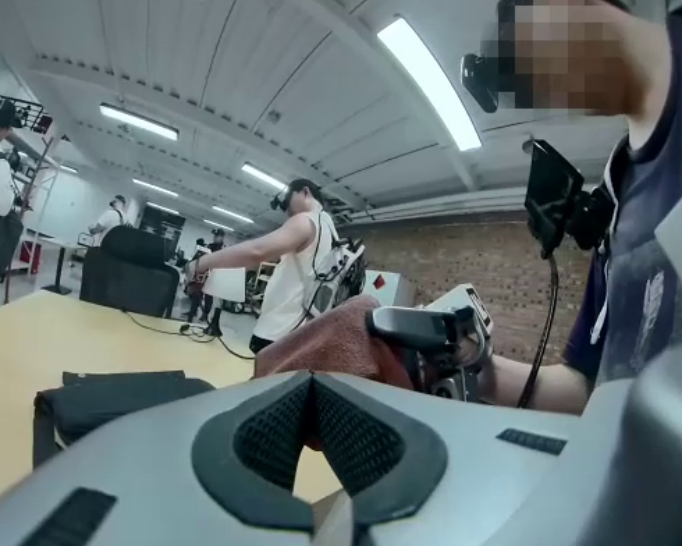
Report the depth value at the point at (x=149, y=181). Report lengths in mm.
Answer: 3592 mm
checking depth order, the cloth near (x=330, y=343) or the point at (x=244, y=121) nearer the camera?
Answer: the cloth near (x=330, y=343)
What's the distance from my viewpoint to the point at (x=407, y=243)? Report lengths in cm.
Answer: 328.7 cm
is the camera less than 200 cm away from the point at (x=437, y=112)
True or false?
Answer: true
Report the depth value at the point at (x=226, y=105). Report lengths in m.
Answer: 1.859 m
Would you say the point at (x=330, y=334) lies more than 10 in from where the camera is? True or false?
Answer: false
